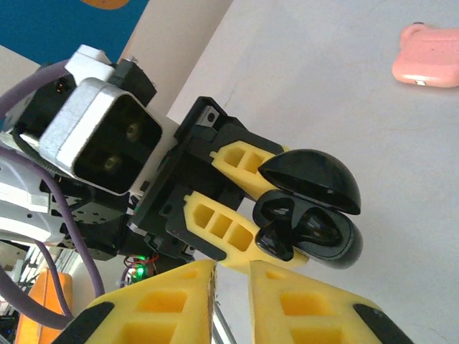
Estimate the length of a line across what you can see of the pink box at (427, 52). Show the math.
True size: about 4.9 cm
Edge pixels: (424, 85), (430, 26)
Size in the image = sqrt((430 - 424)^2 + (85 - 26)^2) = 59 px
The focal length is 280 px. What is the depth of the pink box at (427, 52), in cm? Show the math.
Depth = focal length * true size / size in the image = 280 * 4.9 / 59 = 23.3 cm
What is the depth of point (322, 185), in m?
0.10
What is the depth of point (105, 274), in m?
0.57
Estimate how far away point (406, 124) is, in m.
0.23
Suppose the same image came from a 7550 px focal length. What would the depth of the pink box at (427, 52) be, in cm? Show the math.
Depth = focal length * true size / size in the image = 7550 * 4.9 / 59 = 627.0 cm
